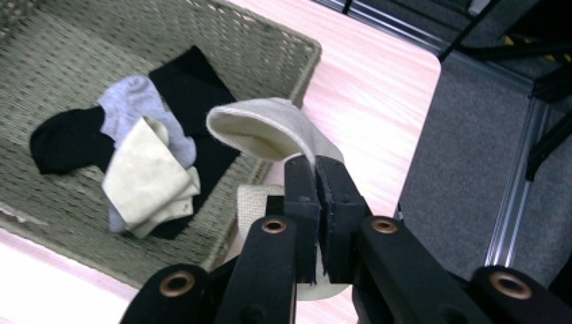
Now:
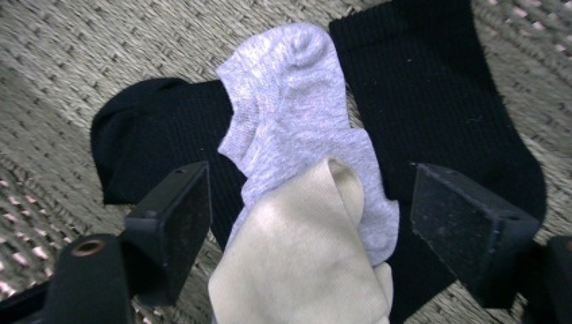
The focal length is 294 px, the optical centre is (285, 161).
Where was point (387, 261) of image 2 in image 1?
[193, 165]
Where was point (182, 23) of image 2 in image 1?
[77, 85]
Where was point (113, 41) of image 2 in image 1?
[38, 99]
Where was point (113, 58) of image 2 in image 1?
[39, 107]
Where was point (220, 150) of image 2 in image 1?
[102, 131]
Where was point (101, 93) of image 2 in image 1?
[33, 125]
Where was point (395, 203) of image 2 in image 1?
[190, 138]
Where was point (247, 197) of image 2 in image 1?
[117, 146]
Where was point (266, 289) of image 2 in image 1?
[129, 177]
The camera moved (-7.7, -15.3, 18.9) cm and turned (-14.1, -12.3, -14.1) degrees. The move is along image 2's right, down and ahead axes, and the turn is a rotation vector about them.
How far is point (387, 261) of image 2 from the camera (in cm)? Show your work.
Same point in image 1: (193, 165)
Lens distortion: small
Without the rotation = (193, 165) rotated by (14.1, 12.3, 14.1) degrees = (267, 78)
Parallax in y = 78 − 261 = -183 px
Pixels from centre = 78 − 161 = -83 px
Depth = (focal length × move down − pixels from centre × move ahead) ÷ parallax = (294 × (-15.3) − (-83) × 18.9) ÷ (-183) = (-4498.2 − (-1568.7)) ÷ (-183) = -2929.5 ÷ (-183) = 16.0 cm
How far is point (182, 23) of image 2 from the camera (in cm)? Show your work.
Same point in image 1: (77, 85)
Lens distortion: small
Without the rotation = (77, 85) rotated by (14.1, 12.3, 14.1) degrees = (175, -27)
Parallax in y = -27 − 23 = -50 px
Pixels from centre = -27 − 161 = -188 px
Depth = (focal length × move down − pixels from centre × move ahead) ÷ parallax = (294 × (-15.3) − (-188) × 18.9) ÷ (-50) = (-4498.2 − (-3553.2)) ÷ (-50) = -945 ÷ (-50) = 18.9 cm
